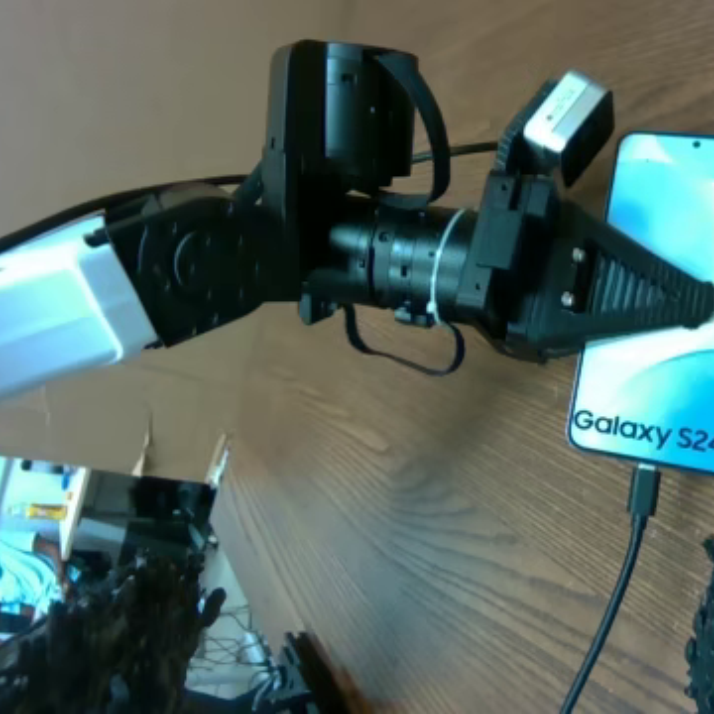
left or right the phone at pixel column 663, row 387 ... Right.
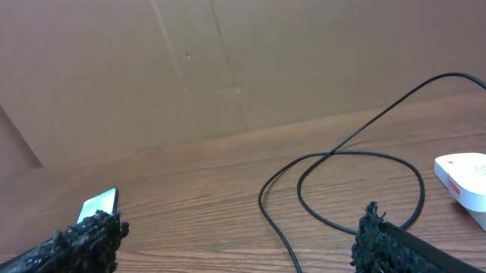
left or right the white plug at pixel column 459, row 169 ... Right.
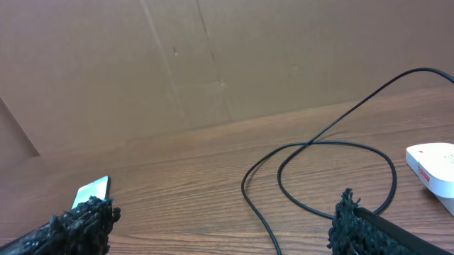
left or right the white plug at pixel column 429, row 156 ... Right.
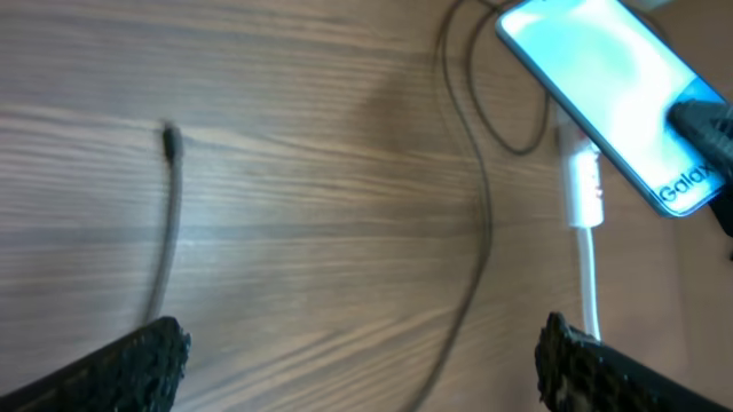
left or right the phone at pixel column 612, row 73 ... Right.
